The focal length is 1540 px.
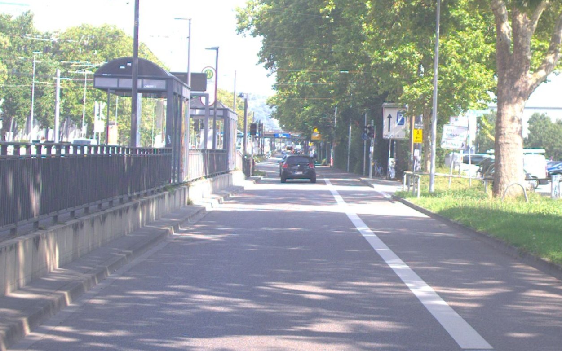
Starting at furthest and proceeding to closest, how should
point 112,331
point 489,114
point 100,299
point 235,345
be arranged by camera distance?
point 489,114, point 100,299, point 112,331, point 235,345

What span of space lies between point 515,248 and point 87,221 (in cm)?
780

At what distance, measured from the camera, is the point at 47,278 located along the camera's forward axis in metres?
16.1

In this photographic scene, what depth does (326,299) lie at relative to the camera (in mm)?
15575

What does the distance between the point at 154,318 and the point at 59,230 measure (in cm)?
336

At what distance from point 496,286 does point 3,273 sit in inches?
239

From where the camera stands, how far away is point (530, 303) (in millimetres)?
15530

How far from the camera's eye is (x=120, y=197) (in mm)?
23264

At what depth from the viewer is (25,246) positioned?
1482 cm

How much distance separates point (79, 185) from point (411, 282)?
14.4ft

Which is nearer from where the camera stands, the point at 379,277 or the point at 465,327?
the point at 465,327

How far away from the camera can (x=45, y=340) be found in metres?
12.4

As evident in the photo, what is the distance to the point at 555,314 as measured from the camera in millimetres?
14555

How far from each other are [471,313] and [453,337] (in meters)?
1.96

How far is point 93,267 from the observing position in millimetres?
17896

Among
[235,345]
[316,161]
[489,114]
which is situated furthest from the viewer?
[316,161]

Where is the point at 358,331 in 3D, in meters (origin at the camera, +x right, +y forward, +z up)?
(0.66, 13.12, -1.32)

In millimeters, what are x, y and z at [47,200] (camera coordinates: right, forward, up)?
(-2544, 16830, -274)

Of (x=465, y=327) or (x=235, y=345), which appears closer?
(x=235, y=345)

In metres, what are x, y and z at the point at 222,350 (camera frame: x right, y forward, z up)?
(-0.44, 11.66, -1.32)

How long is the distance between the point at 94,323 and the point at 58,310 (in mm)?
515

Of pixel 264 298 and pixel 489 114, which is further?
pixel 489 114

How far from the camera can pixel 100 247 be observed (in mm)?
20362
